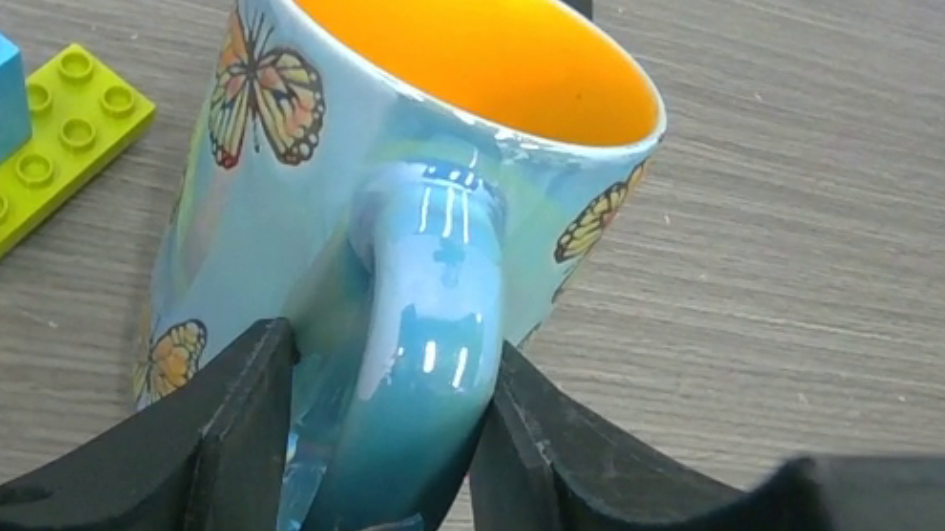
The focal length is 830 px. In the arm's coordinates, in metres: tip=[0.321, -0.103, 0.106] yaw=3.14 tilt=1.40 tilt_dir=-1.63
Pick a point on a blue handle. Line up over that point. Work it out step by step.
Blue handle: pixel (424, 233)
Going straight down, the gripper lands at: (369, 348)
Offset right in the image ≈ -0.004 m
Offset up in the image ≈ 0.001 m
Image right, in the arm's axes = (cos(yaw), sin(yaw)) = (cos(3.14), sin(3.14)) = (-1.000, 0.002)
Image up, in the arm's axes = (-sin(yaw), cos(yaw)) = (-0.002, -1.000)
Move = offset right × image right + offset up × image up = -0.004 × (-1.000, 0.002) + 0.001 × (-0.002, -1.000) = (0.004, -0.001) m
New position = tip + move = (0.321, -0.103) + (0.004, -0.001) = (0.325, -0.104) m
Distance to move = √(0.004² + (-0.001)²) = 0.004 m
Lined up to begin with (within 0.02 m)? 0.004 < 0.02, so yes
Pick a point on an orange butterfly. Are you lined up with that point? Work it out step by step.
Orange butterfly: pixel (266, 81)
Going straight down, the gripper lands at: (369, 348)
Offset right in the image ≈ -0.026 m
Offset up in the image ≈ 0.030 m
Image right, in the arm's axes = (cos(yaw), sin(yaw)) = (cos(3.14), sin(3.14)) = (-1.000, 0.002)
Image up, in the arm's axes = (-sin(yaw), cos(yaw)) = (-0.002, -1.000)
Move = offset right × image right + offset up × image up = -0.026 × (-1.000, 0.002) + 0.030 × (-0.002, -1.000) = (0.026, -0.030) m
New position = tip + move = (0.321, -0.103) + (0.026, -0.030) = (0.347, -0.133) m
Distance to move = √(0.026² + (-0.030)²) = 0.040 m
Lined up (within 0.02 m)? 0.040 ≥ 0.02, so no
